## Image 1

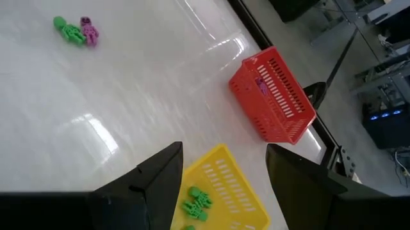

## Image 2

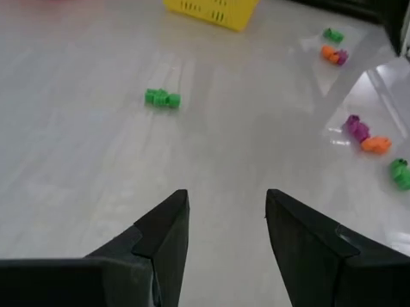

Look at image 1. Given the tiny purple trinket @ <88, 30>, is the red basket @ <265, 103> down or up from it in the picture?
Down.
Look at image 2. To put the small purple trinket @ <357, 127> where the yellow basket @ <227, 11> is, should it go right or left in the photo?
Left.
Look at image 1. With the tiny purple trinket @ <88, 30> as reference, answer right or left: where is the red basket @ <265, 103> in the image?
Right.
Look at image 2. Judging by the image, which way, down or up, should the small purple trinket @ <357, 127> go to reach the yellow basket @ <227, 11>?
Up.
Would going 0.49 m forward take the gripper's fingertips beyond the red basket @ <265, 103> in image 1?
Yes.
